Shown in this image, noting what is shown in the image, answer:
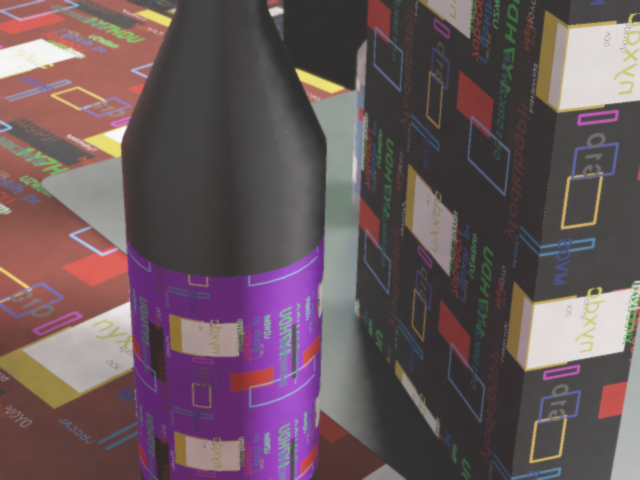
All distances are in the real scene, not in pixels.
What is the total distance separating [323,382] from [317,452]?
0.398 ft

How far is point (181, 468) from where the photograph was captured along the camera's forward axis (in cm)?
49.1

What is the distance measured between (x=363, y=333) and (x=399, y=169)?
0.118 metres

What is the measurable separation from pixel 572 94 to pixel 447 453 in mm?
218

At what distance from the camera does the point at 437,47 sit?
540mm

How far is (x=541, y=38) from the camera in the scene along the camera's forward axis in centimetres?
44.9

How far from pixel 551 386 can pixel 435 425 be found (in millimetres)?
108

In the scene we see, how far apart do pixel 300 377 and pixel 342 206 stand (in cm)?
34.2

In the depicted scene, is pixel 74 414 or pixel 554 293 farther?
pixel 74 414

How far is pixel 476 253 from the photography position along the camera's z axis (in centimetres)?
53.0

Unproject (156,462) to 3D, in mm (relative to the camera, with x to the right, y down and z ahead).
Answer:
(-66, 89, 500)

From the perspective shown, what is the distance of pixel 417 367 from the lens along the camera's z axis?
618mm

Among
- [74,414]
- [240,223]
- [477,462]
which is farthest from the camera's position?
[74,414]

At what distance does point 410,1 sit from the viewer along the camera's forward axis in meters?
0.562

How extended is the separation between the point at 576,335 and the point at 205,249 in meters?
0.160

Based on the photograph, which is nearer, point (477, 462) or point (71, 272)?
point (477, 462)

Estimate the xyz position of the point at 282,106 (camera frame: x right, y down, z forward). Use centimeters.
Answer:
(-1.3, -4.7, 43.3)

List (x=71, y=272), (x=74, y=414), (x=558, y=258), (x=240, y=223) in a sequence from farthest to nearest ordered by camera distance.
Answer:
(x=71, y=272) > (x=74, y=414) > (x=558, y=258) > (x=240, y=223)

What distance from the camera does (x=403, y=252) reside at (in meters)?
0.614

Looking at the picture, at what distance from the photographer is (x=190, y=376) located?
467mm

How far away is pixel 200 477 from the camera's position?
1.606 feet

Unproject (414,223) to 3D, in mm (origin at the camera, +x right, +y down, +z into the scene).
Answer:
(45, -8, 595)

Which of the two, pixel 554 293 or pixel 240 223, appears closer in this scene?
pixel 240 223
